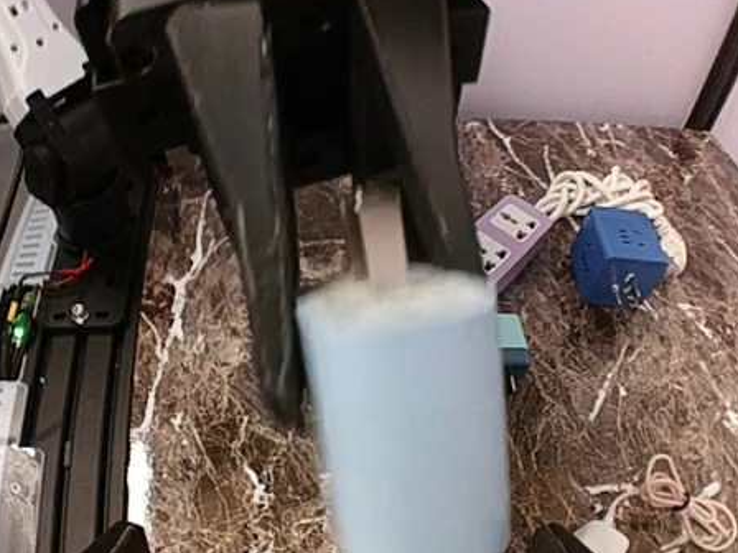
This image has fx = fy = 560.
I'm wondering how far the surface at [667, 507] is from the surface at [287, 524]. Round it. 0.26 meters
Depth-wise, the surface at [667, 507] or the surface at [391, 79]: which comes first? the surface at [391, 79]
Need depth of the surface at [246, 196] from the camera. Round it. 0.09 meters
How far into the scene is the surface at [521, 351], counting from the camera? Round it. 0.38 meters
what depth is the surface at [373, 15] at
Round it. 0.10 meters
The surface at [287, 524] is how far from the camera? Round it. 0.32 meters
